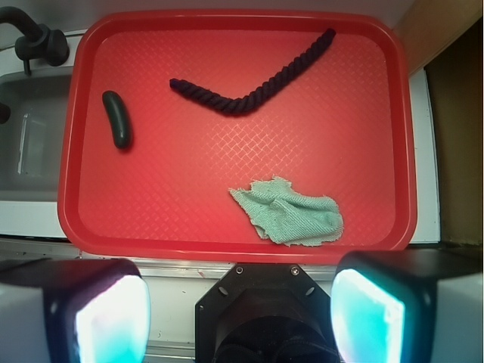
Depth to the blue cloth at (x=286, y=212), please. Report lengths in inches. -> 10.2
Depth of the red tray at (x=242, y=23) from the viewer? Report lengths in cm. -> 29.0
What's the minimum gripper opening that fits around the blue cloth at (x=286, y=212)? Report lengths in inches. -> 2.3
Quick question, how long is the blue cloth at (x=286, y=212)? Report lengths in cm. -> 12.8
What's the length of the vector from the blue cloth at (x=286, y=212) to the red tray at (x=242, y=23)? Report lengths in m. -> 0.230
